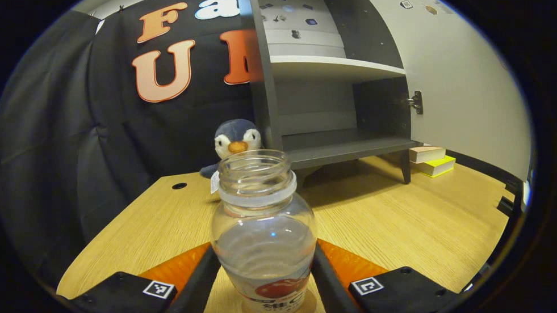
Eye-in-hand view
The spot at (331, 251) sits 11.5 centimeters from the camera.
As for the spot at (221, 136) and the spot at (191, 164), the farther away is the spot at (191, 164).
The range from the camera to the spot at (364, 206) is 35.0 centimeters.
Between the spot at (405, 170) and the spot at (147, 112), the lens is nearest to the spot at (405, 170).
